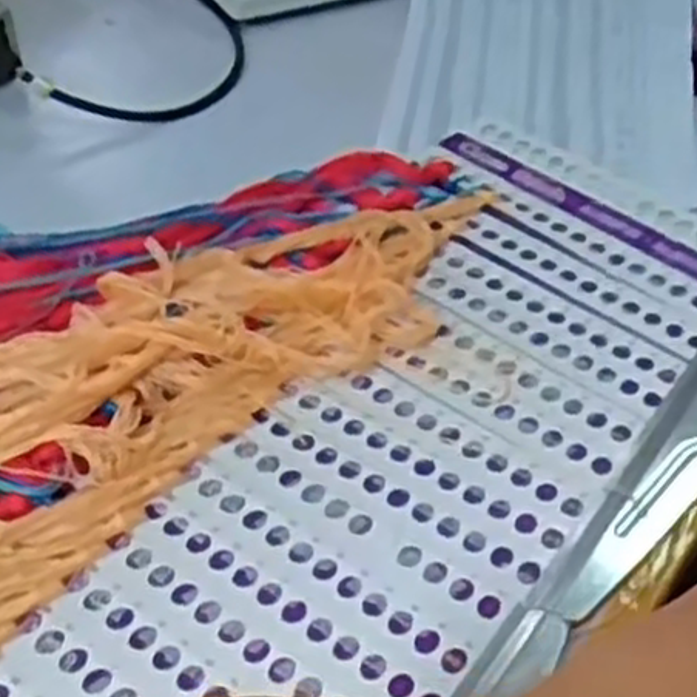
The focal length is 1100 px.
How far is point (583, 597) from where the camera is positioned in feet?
1.52

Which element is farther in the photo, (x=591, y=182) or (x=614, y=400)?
(x=591, y=182)

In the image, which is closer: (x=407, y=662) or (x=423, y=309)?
(x=407, y=662)

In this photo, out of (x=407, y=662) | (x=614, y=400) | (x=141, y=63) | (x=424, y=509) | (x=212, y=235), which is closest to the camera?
(x=407, y=662)

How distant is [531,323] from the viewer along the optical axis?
58.6 centimetres

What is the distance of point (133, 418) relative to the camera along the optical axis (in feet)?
1.68

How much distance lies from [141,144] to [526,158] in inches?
10.19

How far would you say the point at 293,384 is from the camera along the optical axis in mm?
545

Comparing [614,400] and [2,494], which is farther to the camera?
[614,400]

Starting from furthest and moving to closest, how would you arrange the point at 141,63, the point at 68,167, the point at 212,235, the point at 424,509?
the point at 141,63 > the point at 68,167 > the point at 212,235 > the point at 424,509

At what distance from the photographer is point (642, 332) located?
1.909ft

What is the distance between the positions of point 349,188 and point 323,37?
0.776ft

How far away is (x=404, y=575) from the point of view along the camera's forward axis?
1.553 ft

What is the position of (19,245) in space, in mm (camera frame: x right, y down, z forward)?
(-184, -58, 620)

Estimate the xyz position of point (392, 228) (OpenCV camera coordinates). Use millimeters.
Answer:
(25, -67, 614)

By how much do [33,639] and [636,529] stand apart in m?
0.26

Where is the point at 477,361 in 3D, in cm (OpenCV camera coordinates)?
(6.6, 0.6, 56.3)

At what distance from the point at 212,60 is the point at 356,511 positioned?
0.42 m

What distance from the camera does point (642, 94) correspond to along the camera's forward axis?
0.79 metres

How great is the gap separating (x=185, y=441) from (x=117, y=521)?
51 mm

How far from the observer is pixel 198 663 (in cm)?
44.3

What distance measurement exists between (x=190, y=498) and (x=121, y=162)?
324 mm

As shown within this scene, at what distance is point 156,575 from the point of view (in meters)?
0.47
